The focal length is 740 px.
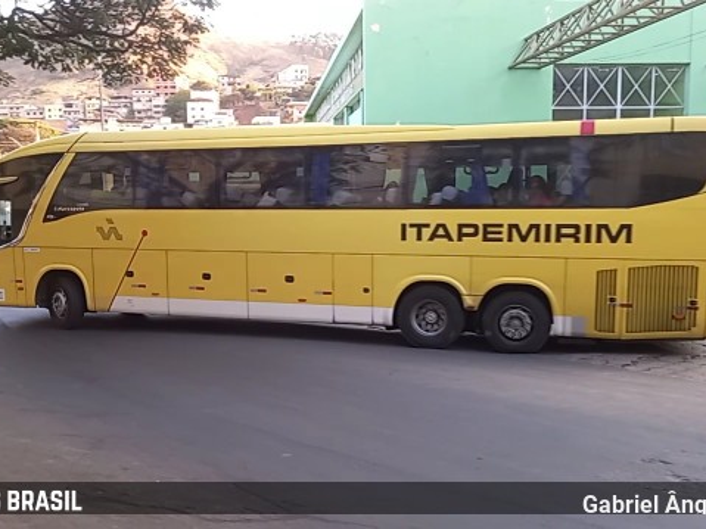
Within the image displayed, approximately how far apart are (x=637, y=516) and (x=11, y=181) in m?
10.8

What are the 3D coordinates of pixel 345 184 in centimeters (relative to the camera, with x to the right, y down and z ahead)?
(-11, -111, 1030)

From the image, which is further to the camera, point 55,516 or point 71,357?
point 71,357

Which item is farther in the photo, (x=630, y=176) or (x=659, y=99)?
(x=659, y=99)

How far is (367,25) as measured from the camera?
17.7m

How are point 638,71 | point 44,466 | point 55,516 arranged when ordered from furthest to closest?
1. point 638,71
2. point 44,466
3. point 55,516

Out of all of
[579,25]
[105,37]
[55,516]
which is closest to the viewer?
[55,516]

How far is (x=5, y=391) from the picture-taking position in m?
7.45

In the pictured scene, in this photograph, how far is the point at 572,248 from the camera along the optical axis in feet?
31.1

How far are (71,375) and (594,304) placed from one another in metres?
6.42

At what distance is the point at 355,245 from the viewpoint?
405 inches

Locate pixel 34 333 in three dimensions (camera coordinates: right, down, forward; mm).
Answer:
(-4888, 1063, 11165)

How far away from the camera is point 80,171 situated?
11.5 meters

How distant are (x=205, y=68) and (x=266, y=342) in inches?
2741

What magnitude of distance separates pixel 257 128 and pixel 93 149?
2.81 meters

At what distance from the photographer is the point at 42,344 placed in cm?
1026

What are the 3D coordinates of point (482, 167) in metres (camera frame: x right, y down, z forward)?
(1.70, -1.28, 9.74)

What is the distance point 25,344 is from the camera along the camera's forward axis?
10.3m

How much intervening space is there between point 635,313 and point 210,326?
21.0ft

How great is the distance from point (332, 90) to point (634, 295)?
22.7m

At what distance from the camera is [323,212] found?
34.2ft

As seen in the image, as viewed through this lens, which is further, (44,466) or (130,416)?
(130,416)

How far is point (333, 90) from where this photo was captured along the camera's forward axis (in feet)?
96.9
